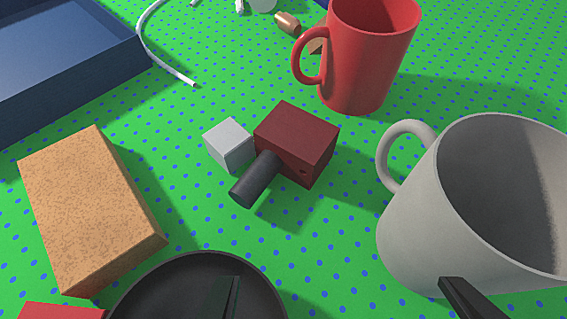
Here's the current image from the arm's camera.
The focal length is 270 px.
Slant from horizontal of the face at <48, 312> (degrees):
0 deg
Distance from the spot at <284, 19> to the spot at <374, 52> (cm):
19.1 centimetres
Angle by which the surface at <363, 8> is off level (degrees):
90 deg
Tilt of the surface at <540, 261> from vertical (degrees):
2 deg
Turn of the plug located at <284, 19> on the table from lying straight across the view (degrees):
48 deg
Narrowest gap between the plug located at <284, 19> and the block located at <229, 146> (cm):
18.7 centimetres
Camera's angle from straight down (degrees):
32 deg
